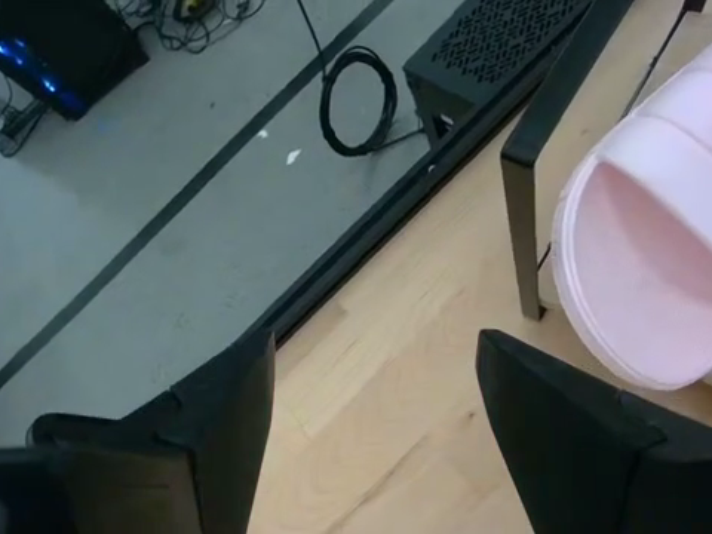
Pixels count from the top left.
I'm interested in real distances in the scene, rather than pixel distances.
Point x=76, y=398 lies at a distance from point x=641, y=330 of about 1.62 meters.
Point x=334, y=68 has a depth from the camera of 1.22 meters.
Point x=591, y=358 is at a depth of 0.27 meters.
